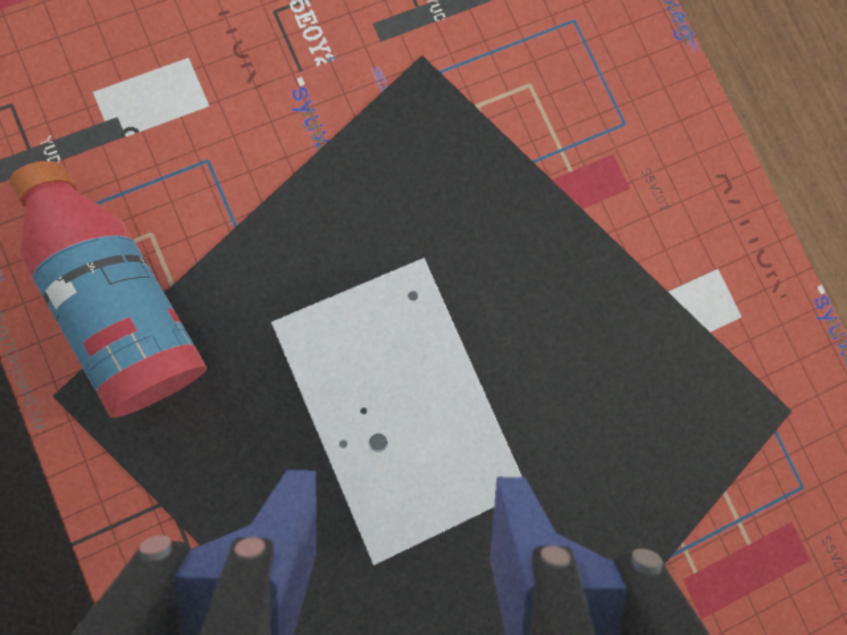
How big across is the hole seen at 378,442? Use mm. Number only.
11
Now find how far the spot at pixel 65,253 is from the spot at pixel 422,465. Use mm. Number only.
228
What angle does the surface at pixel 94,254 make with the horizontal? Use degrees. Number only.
30
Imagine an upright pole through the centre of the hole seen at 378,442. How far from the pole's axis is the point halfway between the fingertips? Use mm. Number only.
10
